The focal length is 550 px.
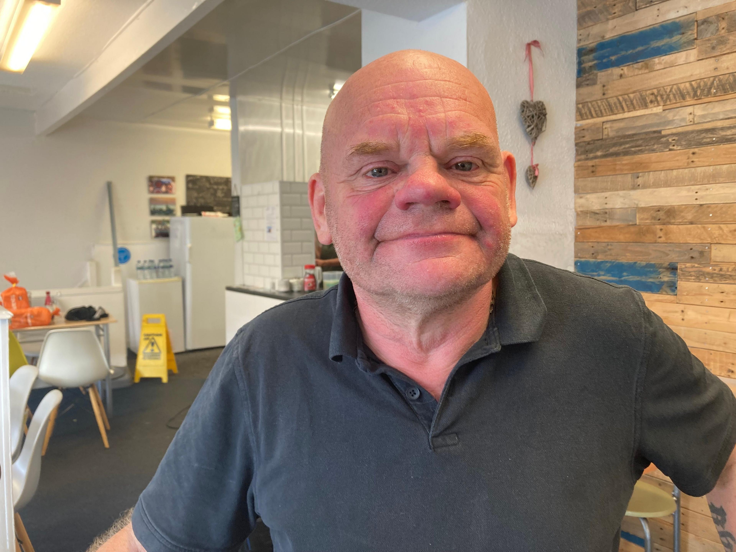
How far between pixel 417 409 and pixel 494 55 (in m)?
1.87

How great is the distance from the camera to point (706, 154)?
7.07 feet

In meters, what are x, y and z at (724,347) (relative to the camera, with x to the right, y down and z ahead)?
(1.36, 0.27, 2.11)

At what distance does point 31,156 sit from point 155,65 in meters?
3.26

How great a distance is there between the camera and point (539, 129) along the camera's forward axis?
2430 millimetres

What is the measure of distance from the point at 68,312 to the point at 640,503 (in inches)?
185

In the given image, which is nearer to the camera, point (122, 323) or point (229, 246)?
point (122, 323)

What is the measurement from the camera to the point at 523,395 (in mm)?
877

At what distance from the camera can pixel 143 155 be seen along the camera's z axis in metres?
7.62

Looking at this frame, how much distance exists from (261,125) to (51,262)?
368 cm

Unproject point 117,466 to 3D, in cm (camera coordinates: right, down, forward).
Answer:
(-175, 133, 387)

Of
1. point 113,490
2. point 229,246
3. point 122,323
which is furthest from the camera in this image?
point 229,246

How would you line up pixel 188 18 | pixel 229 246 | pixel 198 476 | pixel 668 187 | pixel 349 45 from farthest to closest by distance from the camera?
pixel 229 246
pixel 349 45
pixel 188 18
pixel 668 187
pixel 198 476

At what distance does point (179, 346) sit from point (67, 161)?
278cm

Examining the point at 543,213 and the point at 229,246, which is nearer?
the point at 543,213

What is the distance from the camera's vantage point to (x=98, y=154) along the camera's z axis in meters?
7.29

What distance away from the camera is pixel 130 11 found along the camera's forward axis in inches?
137

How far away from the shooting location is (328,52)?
4.38m

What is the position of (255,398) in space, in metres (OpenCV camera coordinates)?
(-0.20, 0.21, 0.96)

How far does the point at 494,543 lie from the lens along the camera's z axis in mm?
790

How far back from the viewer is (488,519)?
80 cm

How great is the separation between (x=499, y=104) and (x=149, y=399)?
14.8ft
